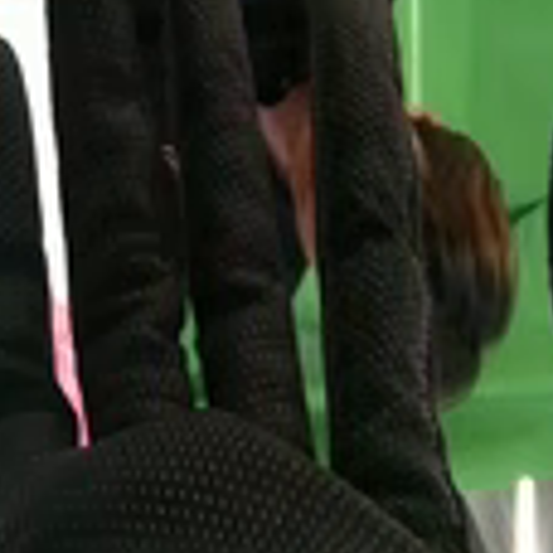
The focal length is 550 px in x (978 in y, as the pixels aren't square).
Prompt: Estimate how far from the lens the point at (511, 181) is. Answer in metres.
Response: around 1.42 m

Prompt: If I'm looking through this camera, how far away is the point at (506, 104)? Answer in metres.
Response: around 1.42 m

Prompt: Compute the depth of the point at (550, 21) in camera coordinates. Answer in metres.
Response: around 1.41 m

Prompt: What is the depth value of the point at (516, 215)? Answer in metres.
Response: around 1.45 m

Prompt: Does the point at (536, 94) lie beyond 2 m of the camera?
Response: no

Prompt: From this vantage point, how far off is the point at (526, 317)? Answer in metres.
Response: around 1.48 m

